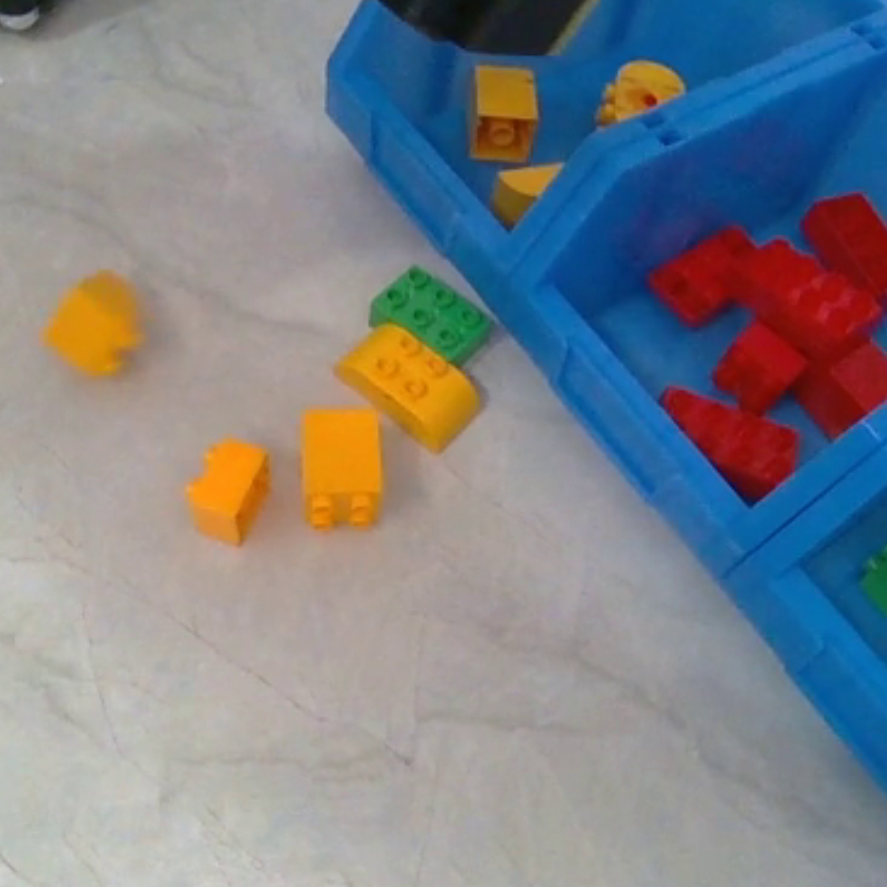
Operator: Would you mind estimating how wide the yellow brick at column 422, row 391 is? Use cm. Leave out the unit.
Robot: 3
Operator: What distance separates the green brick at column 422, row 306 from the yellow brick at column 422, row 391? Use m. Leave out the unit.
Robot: 0.05
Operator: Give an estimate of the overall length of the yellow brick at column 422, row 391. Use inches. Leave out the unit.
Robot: 2
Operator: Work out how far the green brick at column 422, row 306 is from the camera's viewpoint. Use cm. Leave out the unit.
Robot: 45
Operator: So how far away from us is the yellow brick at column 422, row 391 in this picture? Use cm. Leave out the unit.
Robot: 42
